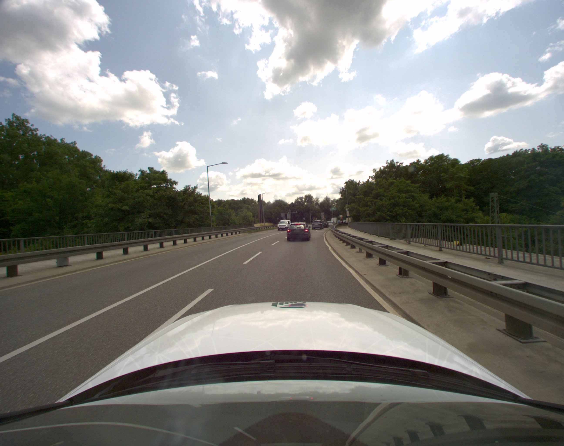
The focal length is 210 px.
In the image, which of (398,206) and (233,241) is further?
(398,206)

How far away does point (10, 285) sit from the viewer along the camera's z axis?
534cm

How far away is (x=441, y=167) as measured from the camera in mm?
50809

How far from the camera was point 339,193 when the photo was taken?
6557cm

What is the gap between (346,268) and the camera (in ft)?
21.6

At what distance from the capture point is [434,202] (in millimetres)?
39951

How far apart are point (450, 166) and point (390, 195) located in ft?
72.8

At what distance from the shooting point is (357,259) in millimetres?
7637

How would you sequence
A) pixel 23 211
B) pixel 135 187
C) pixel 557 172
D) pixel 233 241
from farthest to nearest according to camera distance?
pixel 557 172 → pixel 23 211 → pixel 135 187 → pixel 233 241

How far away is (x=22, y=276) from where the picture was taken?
6057 mm

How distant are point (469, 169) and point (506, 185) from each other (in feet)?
34.6

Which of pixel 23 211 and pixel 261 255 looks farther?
pixel 23 211

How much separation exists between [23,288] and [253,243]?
11013mm

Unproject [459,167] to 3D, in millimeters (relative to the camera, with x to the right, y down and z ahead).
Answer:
(37785, -11737, 46064)

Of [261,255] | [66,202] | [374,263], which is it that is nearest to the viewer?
[374,263]

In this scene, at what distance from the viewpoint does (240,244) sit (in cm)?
1513

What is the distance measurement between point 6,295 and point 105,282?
1702 mm

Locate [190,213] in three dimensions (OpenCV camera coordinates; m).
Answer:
(-11.56, -1.00, 25.45)

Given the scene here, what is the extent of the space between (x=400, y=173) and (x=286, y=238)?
1906 inches

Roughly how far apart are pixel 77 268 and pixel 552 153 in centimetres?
7006

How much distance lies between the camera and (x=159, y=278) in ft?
19.2

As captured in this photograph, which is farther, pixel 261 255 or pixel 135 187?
pixel 135 187

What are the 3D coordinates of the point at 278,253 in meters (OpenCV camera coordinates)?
(-0.37, 1.51, 10.29)
